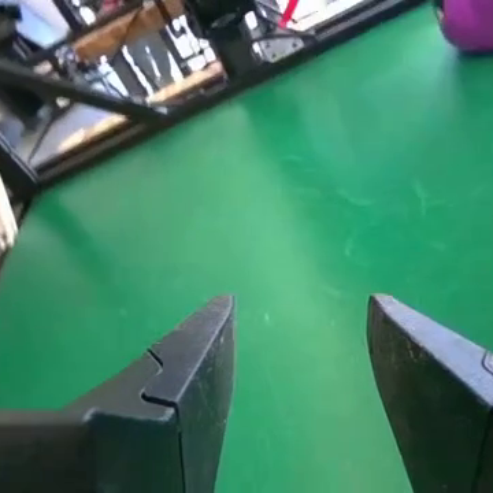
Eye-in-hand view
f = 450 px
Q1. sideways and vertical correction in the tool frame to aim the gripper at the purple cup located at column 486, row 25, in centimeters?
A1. right by 18.3 centimetres, then up by 10.0 centimetres

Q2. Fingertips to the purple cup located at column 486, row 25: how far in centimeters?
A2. around 40.2 centimetres

